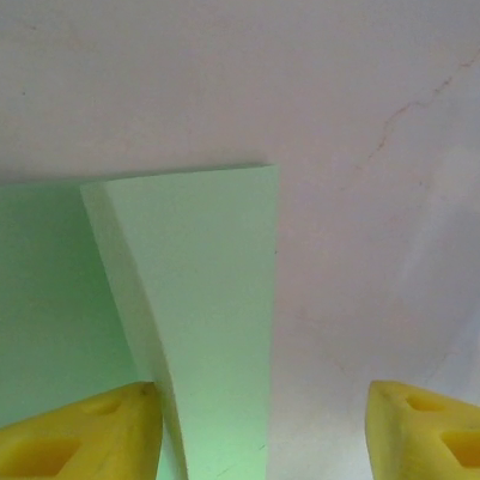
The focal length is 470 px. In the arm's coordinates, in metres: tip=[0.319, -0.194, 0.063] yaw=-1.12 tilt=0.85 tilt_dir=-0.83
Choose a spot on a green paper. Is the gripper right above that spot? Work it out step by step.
Green paper: pixel (187, 242)
Spot straight below the gripper: (135, 337)
Error right in the image ≈ 0.018 m
Error up in the image ≈ 0.022 m
Image right, in the arm's axes = (cos(yaw), sin(yaw)) = (cos(-1.12), sin(-1.12)) = (0.436, -0.900)
Image up, in the arm's axes = (-sin(yaw), cos(yaw)) = (0.900, 0.436)
Move = error right × image right + error up × image up = 0.018 × (0.436, -0.900) + 0.022 × (0.900, 0.436) = (0.028, -0.007) m
Target = tip + move = (0.319, -0.194) + (0.028, -0.007) = (0.347, -0.201) m
Length of the move = √(0.028² + (-0.007)²) = 0.029 m
Lined up (within 0.02 m)? 0.029 ≥ 0.02, so no
